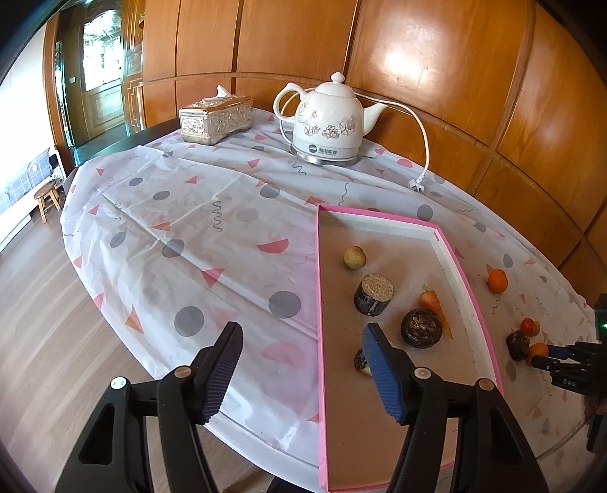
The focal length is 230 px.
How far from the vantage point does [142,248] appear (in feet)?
0.796

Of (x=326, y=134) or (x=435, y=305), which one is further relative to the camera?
(x=326, y=134)

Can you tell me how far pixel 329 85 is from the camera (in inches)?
14.14

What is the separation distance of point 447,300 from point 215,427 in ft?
0.949

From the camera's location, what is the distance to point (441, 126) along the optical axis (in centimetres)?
39.2

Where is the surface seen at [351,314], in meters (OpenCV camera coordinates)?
(0.049, 0.050, 0.222)

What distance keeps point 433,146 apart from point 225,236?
1.618 ft

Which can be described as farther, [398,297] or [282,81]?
[282,81]

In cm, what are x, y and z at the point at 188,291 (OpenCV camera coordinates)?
(-11.5, 2.8, 21.6)

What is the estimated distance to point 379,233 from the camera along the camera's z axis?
0.311 m

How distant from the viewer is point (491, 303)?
0.265m

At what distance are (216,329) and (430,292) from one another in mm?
221

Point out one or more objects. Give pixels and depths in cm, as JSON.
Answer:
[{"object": "carrot", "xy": [436, 307], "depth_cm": 21.8}, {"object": "silver tissue box", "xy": [216, 119], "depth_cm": 44.2}, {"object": "white kettle", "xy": [328, 121], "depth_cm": 37.7}, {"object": "yellowish ball", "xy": [354, 258], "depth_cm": 24.5}, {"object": "plug", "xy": [415, 186], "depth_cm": 40.5}, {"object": "pink-rimmed tray", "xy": [320, 303], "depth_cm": 19.2}]

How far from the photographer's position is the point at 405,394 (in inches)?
2.57

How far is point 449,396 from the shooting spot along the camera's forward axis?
0.062 metres

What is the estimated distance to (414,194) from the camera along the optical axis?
0.359 meters

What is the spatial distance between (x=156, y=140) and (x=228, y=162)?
0.324 meters

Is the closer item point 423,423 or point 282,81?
point 423,423
